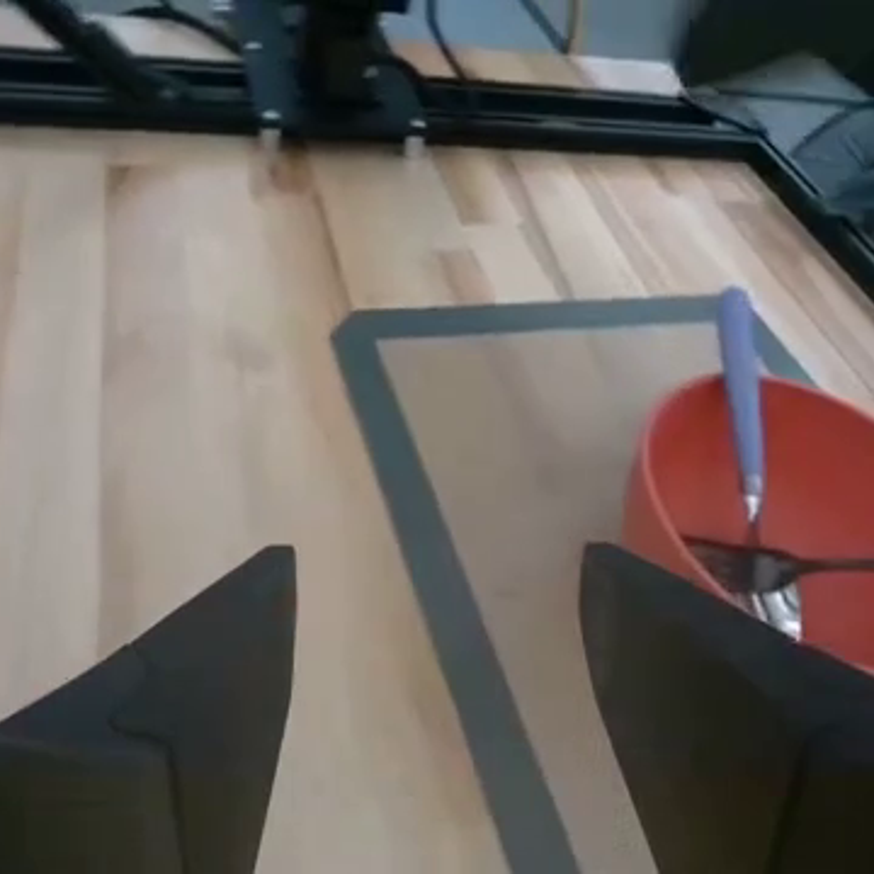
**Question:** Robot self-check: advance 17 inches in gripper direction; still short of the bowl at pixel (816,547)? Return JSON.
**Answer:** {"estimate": false}

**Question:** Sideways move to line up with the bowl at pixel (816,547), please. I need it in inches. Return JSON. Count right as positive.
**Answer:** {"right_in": 7.9}

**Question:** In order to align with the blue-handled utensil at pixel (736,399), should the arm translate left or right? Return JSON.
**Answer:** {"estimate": "right"}

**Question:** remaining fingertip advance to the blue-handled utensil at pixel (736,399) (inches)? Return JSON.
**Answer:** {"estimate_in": 9.2}

